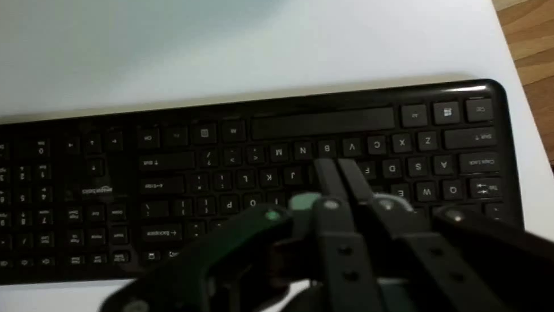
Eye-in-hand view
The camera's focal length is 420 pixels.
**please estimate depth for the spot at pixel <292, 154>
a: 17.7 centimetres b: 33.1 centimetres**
b

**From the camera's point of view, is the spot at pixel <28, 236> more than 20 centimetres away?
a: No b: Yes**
b

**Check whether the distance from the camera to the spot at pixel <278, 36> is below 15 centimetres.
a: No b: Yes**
a

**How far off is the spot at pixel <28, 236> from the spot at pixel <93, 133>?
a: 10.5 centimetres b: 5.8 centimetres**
a

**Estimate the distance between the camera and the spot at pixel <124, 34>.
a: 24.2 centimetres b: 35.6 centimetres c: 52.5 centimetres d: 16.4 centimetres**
b

